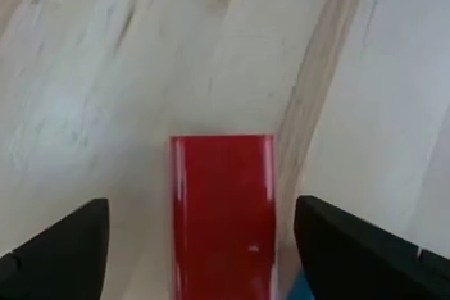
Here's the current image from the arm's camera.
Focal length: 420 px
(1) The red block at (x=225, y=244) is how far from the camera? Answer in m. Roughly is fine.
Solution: 0.11
